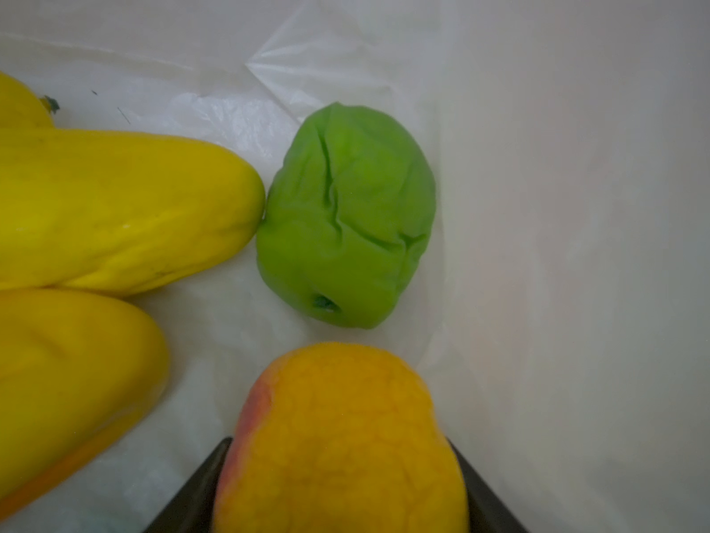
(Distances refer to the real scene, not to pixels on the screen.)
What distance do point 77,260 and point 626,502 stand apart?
0.772 feet

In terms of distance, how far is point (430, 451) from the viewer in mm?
71

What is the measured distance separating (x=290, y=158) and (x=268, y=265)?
3.6 cm

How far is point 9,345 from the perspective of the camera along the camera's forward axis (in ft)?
0.208

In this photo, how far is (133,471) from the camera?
0.303 ft

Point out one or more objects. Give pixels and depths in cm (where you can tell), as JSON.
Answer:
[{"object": "green fruit", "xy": [347, 216], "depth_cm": 9.5}, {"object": "yellow-orange fruit", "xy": [341, 443]}]

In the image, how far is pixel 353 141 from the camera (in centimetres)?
9.7

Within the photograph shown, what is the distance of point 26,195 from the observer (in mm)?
68

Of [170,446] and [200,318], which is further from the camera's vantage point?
[200,318]

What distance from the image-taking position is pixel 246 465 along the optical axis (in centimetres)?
6.5

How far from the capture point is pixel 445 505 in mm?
65

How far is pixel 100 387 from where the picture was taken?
0.239 ft

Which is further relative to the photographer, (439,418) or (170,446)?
(439,418)

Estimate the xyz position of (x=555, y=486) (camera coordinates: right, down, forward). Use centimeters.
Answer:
(9.0, 9.2, 13.6)

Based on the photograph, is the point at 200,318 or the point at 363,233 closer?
the point at 363,233

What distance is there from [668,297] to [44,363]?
326 mm

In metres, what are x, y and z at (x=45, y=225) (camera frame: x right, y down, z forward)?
(-0.077, -0.010, 0.069)

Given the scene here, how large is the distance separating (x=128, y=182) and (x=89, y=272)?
26mm
